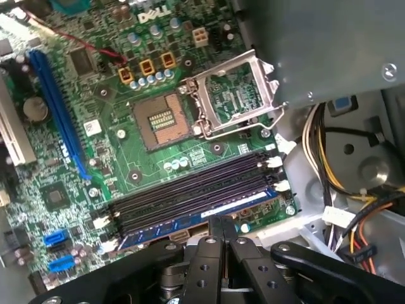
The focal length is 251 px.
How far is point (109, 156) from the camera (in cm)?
21.4
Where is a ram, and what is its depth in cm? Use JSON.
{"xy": [190, 222], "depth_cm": 19.2}
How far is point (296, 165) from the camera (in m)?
0.23
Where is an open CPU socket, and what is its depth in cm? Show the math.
Location: (166, 121)
Endpoints: (153, 97), (169, 143)
Apparent size = sqrt((169 - 153)^2 + (143 - 97)^2) = 49 px
True size ≈ 4.0 cm
Depth = focal length * true size / apparent size = 251 * 4.0 / 49 = 20.5 cm
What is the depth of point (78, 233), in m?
0.22
